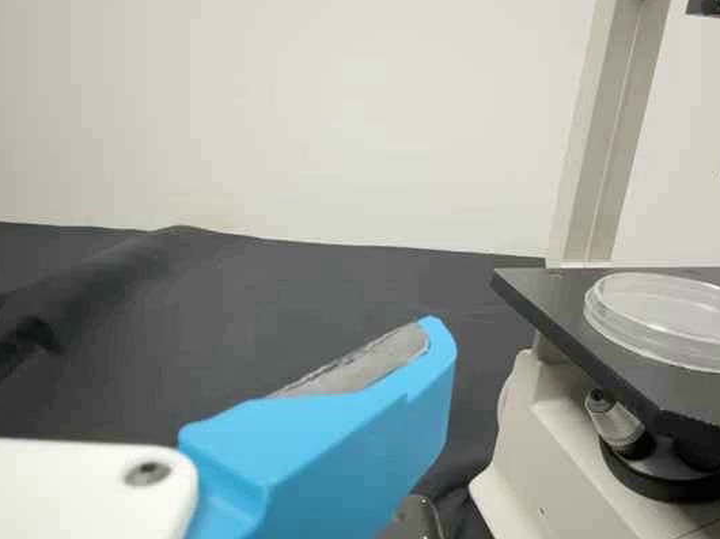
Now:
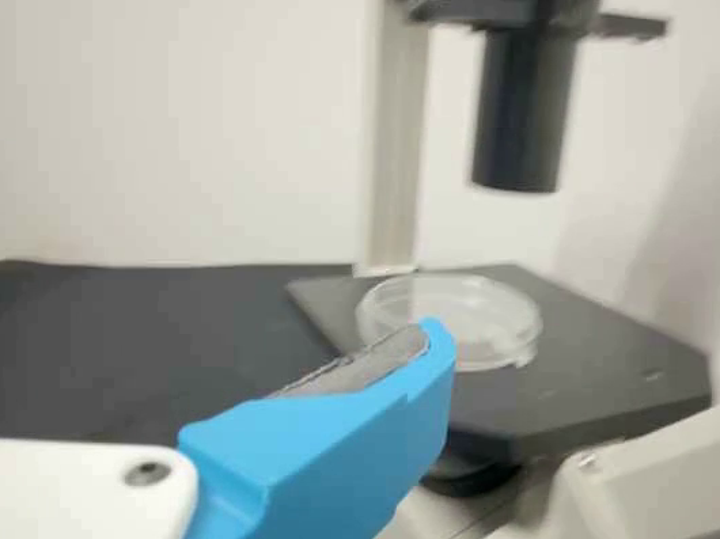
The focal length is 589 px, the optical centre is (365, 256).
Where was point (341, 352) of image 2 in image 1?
[575, 342]
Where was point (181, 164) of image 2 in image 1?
[338, 149]
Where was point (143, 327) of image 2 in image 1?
[302, 300]
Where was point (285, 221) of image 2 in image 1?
[430, 210]
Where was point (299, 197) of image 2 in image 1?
[446, 187]
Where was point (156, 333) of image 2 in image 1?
[315, 306]
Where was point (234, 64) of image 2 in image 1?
[398, 53]
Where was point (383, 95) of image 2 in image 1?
[602, 90]
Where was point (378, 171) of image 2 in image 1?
[585, 166]
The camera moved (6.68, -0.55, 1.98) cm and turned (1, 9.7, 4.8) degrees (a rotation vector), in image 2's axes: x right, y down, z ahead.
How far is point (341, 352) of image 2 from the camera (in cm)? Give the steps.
Match in image 1: (575, 342)
Lens distortion: small
With the camera's turn undone = (575, 342) rotated by (-1, -9.7, -4.8) degrees = (475, 335)
Shift in x = 475 - 341 = 134 px
Pixels from centre = 475 - 365 = 110 px
Depth = (focal length * move right - pixels from centre * move ahead) / shift = (589 * 6.68 - 110 * 1.98) / 134 = (3934.52 - 217.8) / 134 = 3716.72 / 134 = 27.7 cm
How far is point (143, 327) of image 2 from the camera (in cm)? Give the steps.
Match in image 1: (302, 300)
Lens distortion: small
With the camera's turn undone = (302, 300) rotated by (-1, -9.7, -4.8) degrees = (203, 322)
Shift in x = 203 - 143 = 60 px
Pixels from centre = 203 - 365 = -162 px
Depth = (focal length * move right - pixels from centre * move ahead) / shift = (589 * 6.68 - (-162) * 1.98) / 60 = (3934.52 - (-320.76)) / 60 = 4255.28 / 60 = 70.9 cm
